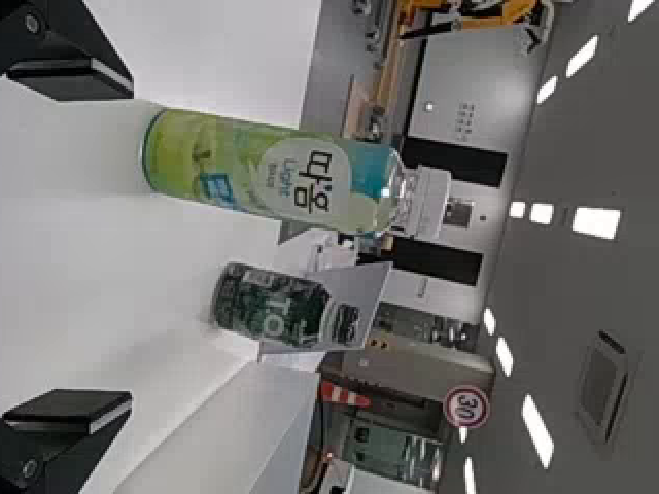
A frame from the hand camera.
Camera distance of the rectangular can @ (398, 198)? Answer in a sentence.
This photo doesn't show any rectangular can.
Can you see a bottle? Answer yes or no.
yes
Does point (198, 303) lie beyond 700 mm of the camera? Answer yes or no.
no
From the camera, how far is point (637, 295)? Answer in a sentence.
Relative to the camera, point (637, 295) sits at a depth of 3513 mm.
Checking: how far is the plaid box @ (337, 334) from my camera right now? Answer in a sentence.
I don't see the plaid box anywhere in the frame.
